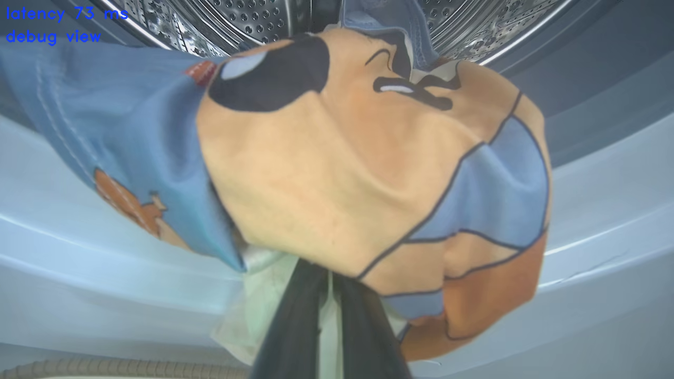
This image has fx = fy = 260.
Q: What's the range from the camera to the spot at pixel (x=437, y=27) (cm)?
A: 34 cm.
